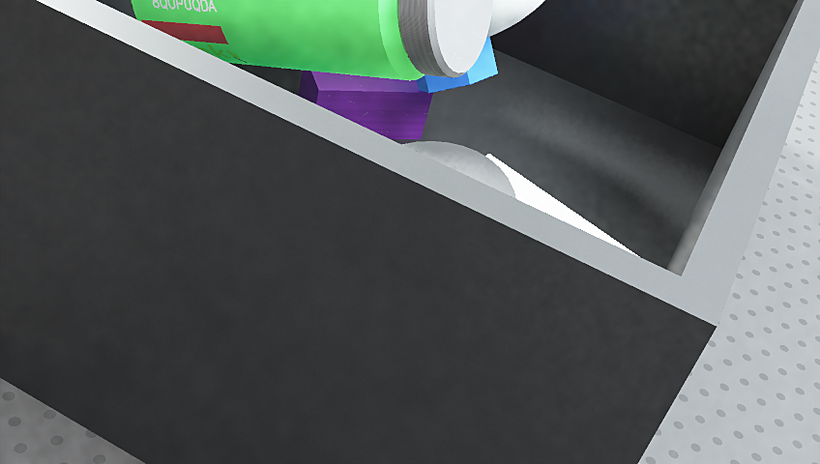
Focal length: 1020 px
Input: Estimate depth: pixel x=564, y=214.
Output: 41.7 cm.
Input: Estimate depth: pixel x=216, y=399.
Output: 33.4 cm.
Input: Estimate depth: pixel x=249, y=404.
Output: 32.7 cm.
